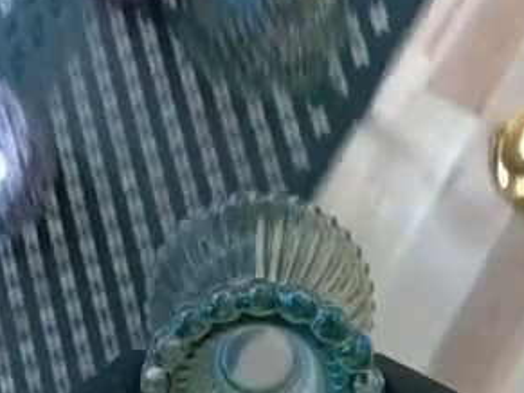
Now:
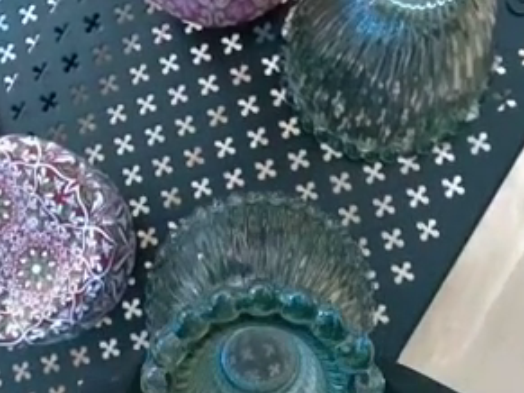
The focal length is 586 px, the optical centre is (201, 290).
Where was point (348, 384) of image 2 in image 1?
on the gripper
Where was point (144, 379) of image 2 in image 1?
on the gripper
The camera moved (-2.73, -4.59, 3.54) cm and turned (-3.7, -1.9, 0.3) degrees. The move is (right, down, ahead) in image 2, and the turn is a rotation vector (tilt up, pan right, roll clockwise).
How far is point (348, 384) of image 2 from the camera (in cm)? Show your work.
Match in image 1: it moves with the camera, so can't triangulate
Estimated depth: about 9.3 cm
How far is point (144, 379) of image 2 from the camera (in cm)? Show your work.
Match in image 1: it moves with the camera, so can't triangulate
Estimated depth: about 9.3 cm
